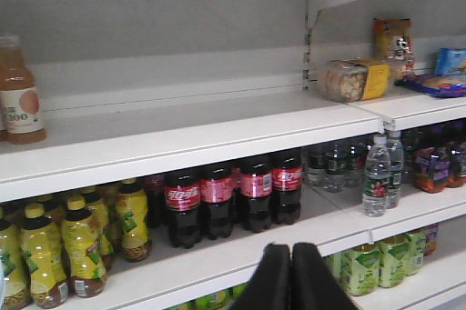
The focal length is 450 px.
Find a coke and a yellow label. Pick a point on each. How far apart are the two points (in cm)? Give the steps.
Coke: pixel (182, 183), depth ~ 100.1 cm
Yellow label: pixel (81, 235), depth ~ 84.7 cm
Gap in the image plane ~ 17.5 cm
Depth gap = 100.1 - 84.7 = 15.4 cm
Straight-line distance = sqrt(gap in the image plane**2 + depth gap**2) = sqrt(17.5**2 + 15.4**2) = 23.3 cm
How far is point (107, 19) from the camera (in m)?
1.014
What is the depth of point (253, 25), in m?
1.175
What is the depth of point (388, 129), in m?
1.045
